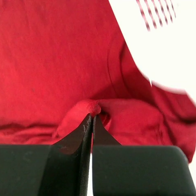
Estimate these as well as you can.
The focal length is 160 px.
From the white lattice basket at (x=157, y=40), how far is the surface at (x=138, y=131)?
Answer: 13.8 cm.
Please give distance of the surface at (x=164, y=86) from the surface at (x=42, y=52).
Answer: 21.6 cm.
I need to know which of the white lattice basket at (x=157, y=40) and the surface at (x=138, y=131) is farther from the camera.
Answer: The surface at (x=138, y=131).
